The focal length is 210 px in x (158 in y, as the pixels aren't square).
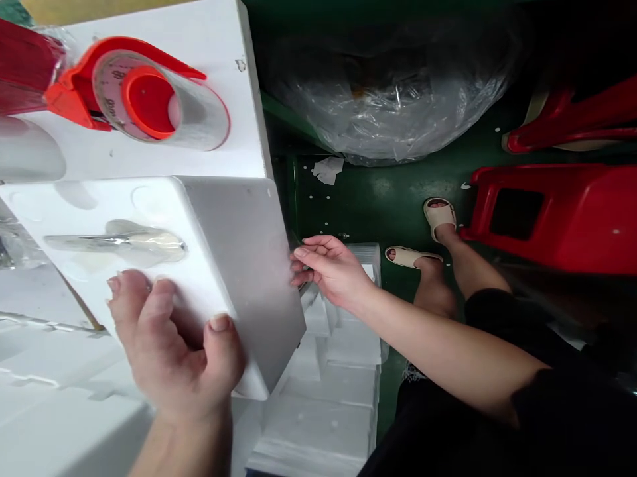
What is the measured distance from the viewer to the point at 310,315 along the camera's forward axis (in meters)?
0.847

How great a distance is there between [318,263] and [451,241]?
2.331 feet

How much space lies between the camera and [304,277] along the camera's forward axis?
309 mm

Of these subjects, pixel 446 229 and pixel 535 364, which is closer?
pixel 535 364

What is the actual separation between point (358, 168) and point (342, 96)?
53.2 cm

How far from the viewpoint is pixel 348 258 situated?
0.285m

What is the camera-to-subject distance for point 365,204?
96.3 cm

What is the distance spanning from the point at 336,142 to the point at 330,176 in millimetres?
425

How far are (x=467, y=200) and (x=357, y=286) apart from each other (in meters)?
0.867

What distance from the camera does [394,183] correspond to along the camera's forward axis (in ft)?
2.914

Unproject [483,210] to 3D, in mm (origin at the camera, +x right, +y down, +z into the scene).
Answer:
(622, -139, 685)

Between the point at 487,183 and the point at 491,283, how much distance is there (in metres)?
0.482

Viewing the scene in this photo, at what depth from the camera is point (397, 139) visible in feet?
1.699

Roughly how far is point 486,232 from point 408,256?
1.155 ft

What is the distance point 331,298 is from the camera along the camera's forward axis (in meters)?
0.286

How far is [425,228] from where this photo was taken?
0.910 meters

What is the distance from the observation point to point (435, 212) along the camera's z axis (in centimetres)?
81.2

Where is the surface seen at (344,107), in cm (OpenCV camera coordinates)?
(5.4, -34.9, 40.7)

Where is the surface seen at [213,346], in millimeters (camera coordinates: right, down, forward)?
(-83, 116, 182)
